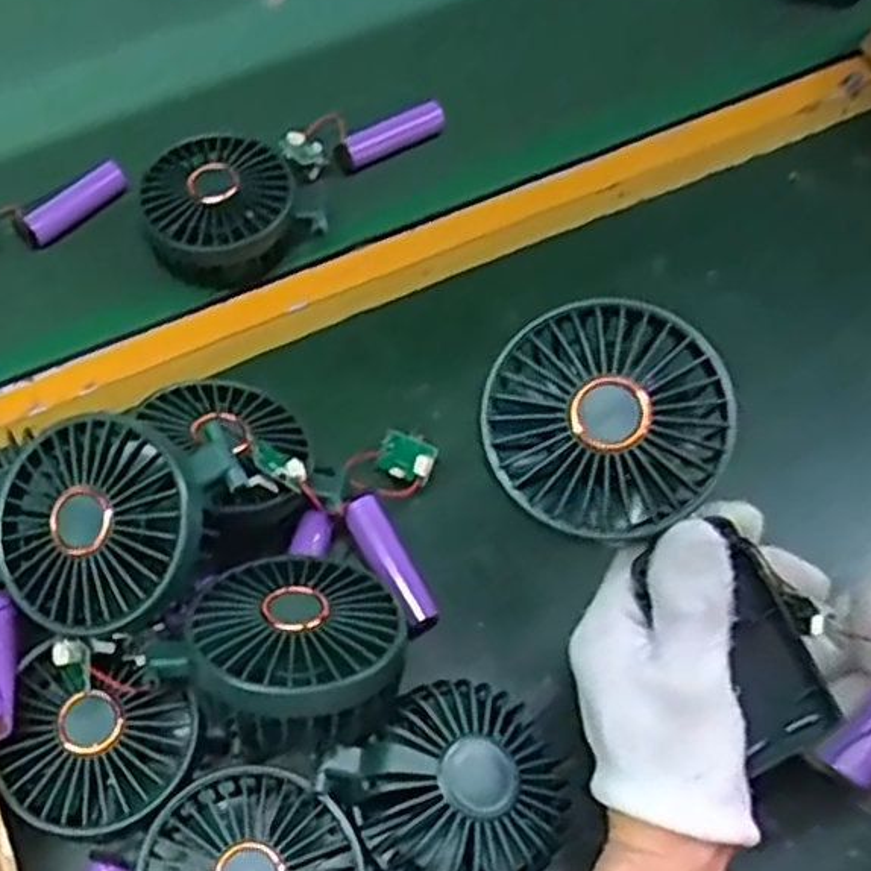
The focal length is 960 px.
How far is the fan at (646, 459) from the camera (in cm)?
35.1
